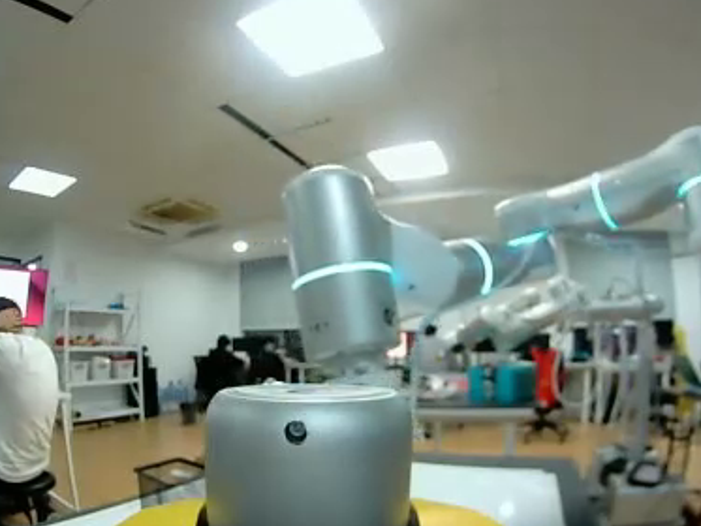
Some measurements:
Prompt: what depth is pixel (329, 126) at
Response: 294.7 cm

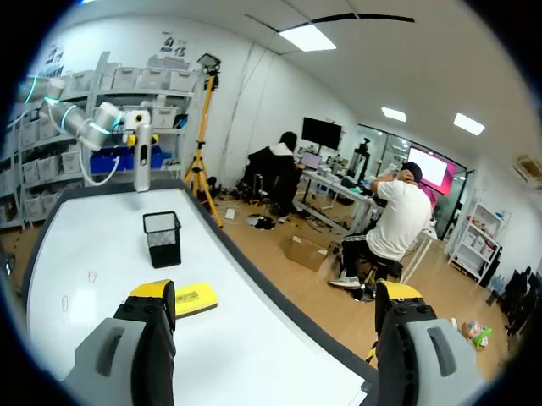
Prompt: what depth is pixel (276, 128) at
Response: 309.8 cm

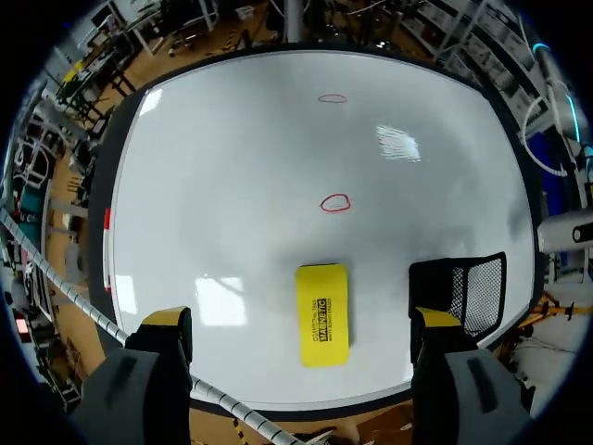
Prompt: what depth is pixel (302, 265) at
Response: 20.5 cm

